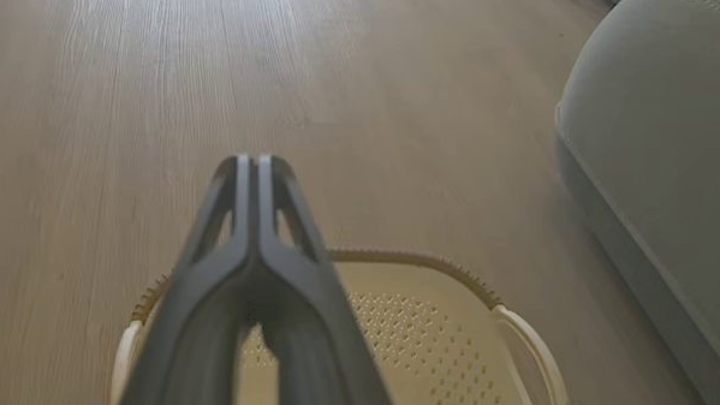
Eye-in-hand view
The photo places point 579,141 at a depth of 28.4 inches.
From the lens, point 45,111 is about 29.5 inches away.
For point 301,48 versus point 357,279, closer to the camera is point 357,279.
